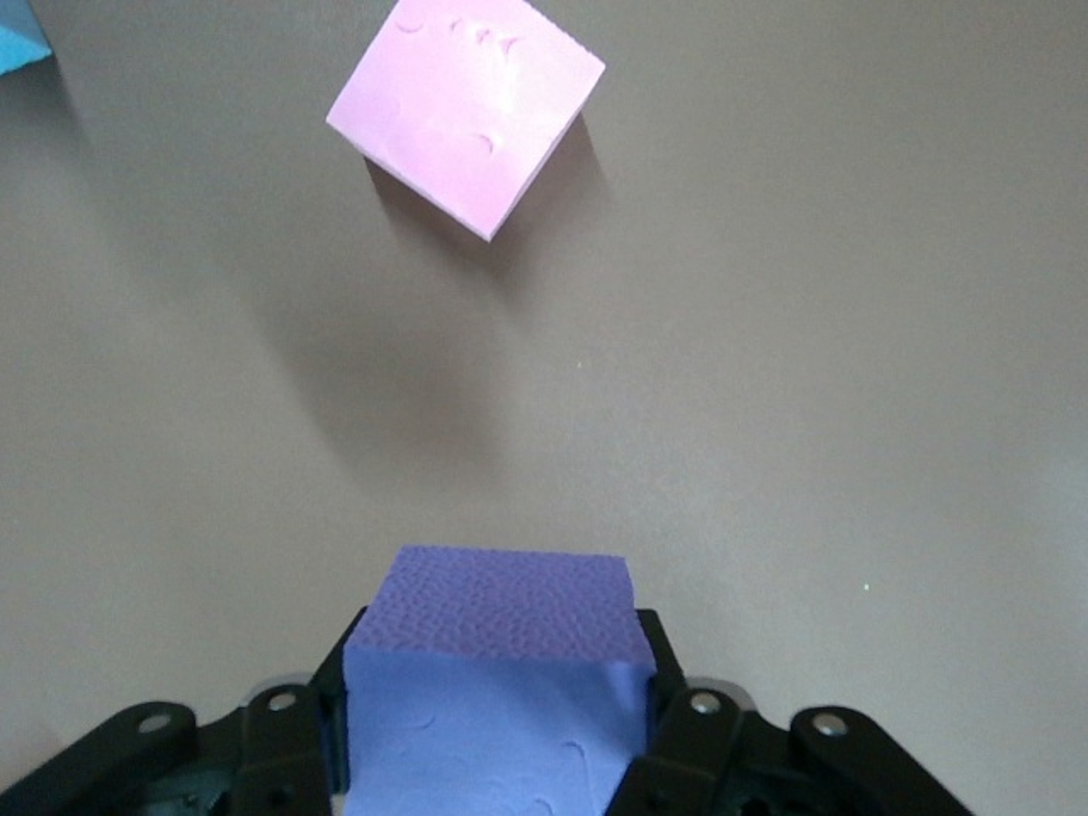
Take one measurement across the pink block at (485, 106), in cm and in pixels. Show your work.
True span ≈ 5.9 cm
Endpoints: (380, 33), (550, 152)
Span in the image = √((550 - 380)² + (152 - 33)²) = 208 px
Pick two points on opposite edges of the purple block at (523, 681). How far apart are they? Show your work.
True span ≈ 5.7 cm
Endpoints: (345, 681), (646, 681)
Span in the image = 646 - 345 = 301 px
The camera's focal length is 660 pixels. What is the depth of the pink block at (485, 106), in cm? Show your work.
Distance = focal length × true span / span in the image = 660 × 5.9 / 208 = 18.7 cm
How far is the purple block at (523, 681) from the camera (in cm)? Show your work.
Distance = focal length × true span / span in the image = 660 × 5.7 / 301 = 12.5 cm
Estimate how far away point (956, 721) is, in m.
0.34
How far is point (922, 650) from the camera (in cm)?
32.5
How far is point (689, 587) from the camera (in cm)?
30.7
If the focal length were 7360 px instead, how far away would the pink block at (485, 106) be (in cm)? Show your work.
Distance = focal length × true span / span in the image = 7360 × 5.9 / 208 = 208.8 cm
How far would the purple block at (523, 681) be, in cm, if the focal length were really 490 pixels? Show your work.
Distance = focal length × true span / span in the image = 490 × 5.7 / 301 = 9.3 cm
